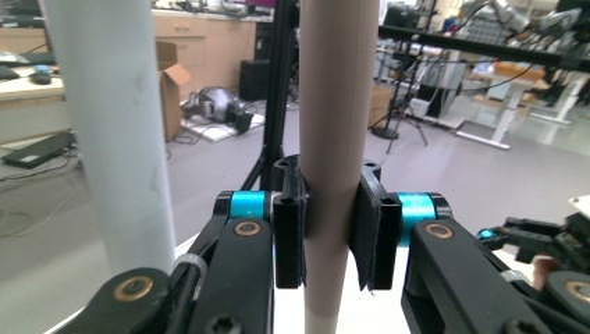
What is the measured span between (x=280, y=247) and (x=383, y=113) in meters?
3.144

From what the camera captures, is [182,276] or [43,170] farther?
[43,170]

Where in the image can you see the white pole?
(112, 125)

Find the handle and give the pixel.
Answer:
(337,105)

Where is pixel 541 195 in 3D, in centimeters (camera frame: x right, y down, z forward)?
(181.9, 21.0, 220.8)

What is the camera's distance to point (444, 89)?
3291 mm

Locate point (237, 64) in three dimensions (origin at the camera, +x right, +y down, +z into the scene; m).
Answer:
(-0.634, -1.119, 3.296)

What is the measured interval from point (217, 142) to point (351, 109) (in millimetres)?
2342

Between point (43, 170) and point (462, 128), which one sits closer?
point (43, 170)

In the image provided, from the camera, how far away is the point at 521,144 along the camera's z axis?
3179 mm

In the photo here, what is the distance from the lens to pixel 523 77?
2.650 m

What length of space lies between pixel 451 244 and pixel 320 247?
0.045m

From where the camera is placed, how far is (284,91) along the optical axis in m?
1.456

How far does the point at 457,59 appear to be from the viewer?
133.45 inches

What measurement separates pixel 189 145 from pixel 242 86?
47.29 inches

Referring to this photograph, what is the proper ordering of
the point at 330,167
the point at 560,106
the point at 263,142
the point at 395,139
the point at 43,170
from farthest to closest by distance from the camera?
the point at 560,106 > the point at 395,139 > the point at 43,170 > the point at 263,142 > the point at 330,167

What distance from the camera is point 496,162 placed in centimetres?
266.3

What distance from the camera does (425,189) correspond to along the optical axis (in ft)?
6.810

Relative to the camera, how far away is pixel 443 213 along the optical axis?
0.082 m
